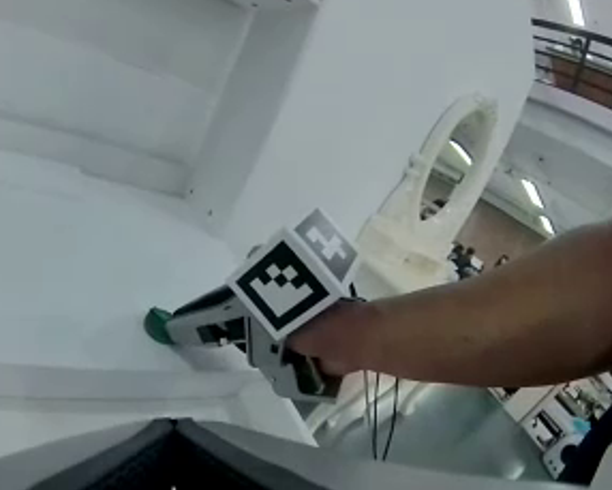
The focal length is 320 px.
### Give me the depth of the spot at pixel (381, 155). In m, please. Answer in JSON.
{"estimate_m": 1.283}

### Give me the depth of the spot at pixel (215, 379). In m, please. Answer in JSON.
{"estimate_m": 0.347}

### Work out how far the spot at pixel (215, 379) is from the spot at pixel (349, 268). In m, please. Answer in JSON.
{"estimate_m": 0.208}

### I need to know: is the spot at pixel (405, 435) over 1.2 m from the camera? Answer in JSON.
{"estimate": true}

